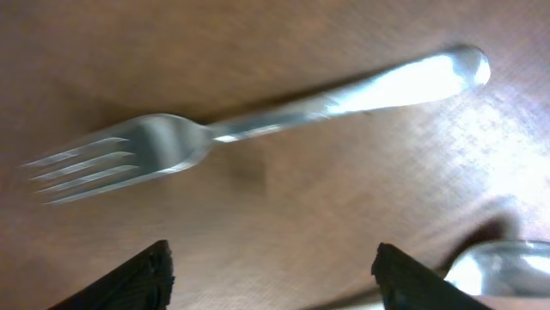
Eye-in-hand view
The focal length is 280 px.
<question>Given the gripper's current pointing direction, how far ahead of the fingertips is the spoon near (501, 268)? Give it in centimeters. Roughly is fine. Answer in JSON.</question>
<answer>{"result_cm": 4}</answer>
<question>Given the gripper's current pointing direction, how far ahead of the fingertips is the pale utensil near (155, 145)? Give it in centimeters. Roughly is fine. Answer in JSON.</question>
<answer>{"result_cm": 5}</answer>
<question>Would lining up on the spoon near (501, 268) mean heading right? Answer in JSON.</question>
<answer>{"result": true}</answer>
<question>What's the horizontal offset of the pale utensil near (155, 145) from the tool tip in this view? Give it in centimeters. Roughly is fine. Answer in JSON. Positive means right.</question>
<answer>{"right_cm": -5}</answer>
